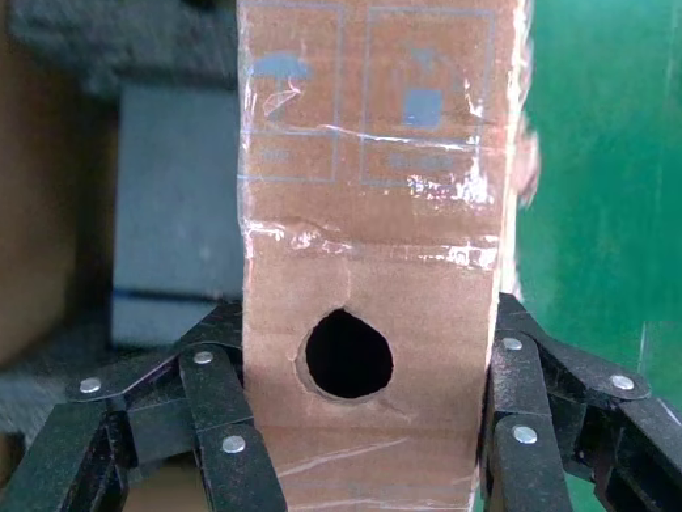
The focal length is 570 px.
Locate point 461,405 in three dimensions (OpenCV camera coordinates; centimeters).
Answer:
(2.4, 2.9, 11.2)

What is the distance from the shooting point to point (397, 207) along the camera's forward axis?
4.07 inches

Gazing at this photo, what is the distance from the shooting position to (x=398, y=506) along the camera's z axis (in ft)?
0.387

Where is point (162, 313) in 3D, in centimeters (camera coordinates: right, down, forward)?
(-14.4, 4.7, 46.0)

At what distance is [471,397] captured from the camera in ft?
0.366

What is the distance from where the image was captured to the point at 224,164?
44.7cm

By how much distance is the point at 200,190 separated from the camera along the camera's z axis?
1.480 feet

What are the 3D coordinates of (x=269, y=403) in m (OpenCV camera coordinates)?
(-0.014, 0.030, 0.114)

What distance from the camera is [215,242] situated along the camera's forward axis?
456mm

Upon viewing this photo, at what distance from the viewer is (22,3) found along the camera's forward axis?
35.1 centimetres

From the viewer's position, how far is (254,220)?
0.347 ft

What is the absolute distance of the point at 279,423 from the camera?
11.5 cm
